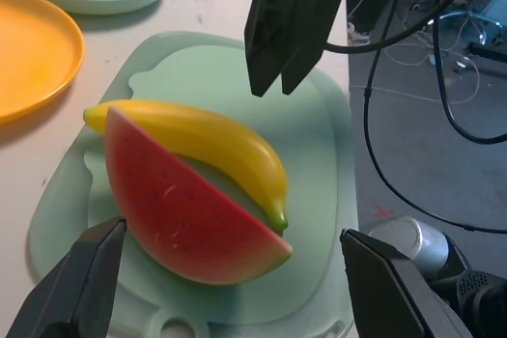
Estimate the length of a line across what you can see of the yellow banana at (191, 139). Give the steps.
True size: about 12.3 cm
Opposite edges: (120, 100), (286, 192)
Size in the image = sqrt((286 - 120)^2 + (192 - 100)^2) = 190 px
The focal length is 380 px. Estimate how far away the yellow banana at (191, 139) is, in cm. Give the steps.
Depth = focal length * true size / size in the image = 380 * 12.3 / 190 = 24.6 cm
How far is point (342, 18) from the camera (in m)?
0.463
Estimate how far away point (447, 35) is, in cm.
248.4
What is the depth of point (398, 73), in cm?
211.3
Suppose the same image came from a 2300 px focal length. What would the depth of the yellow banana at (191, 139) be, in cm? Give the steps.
Depth = focal length * true size / size in the image = 2300 * 12.3 / 190 = 148.9 cm
